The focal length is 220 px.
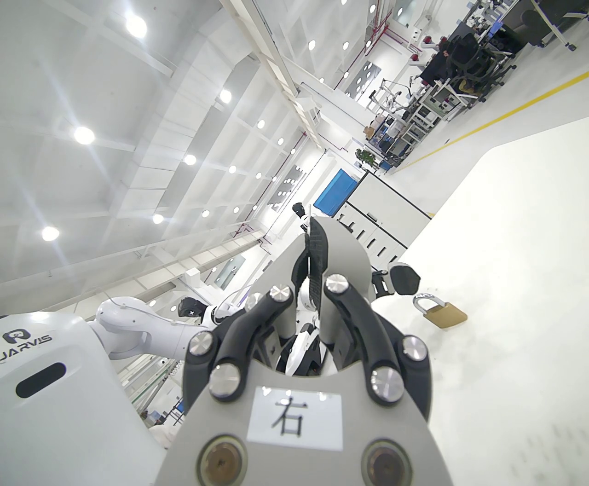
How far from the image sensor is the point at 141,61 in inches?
96.96

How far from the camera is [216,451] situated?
0.150 ft

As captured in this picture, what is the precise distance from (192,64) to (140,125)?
1.097 meters

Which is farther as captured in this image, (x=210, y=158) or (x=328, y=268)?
(x=210, y=158)

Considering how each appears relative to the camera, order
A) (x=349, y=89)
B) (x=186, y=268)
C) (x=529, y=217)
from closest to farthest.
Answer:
(x=529, y=217)
(x=186, y=268)
(x=349, y=89)

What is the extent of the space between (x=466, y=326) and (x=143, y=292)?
207.42 inches

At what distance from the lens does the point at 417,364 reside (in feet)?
0.216

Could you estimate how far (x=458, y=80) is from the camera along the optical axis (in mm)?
3362

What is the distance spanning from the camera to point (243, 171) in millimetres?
5221

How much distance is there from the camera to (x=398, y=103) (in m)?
4.840

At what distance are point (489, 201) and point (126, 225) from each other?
4.597m

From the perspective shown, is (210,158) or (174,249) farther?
(174,249)

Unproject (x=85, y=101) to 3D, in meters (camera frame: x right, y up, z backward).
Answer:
(-2.439, 1.479, -2.267)

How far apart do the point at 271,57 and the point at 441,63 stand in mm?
2742

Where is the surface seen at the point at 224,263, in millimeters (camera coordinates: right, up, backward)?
(-2035, -894, -6026)

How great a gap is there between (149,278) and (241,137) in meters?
3.534

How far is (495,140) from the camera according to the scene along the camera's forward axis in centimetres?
207.9

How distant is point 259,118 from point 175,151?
1.957 meters

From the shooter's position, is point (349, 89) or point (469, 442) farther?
point (349, 89)

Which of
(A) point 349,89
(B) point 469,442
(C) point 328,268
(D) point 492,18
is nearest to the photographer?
(C) point 328,268

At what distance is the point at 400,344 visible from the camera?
72mm

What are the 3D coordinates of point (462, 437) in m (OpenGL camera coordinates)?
(0.150, -0.191, -0.184)

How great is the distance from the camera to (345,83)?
5477mm
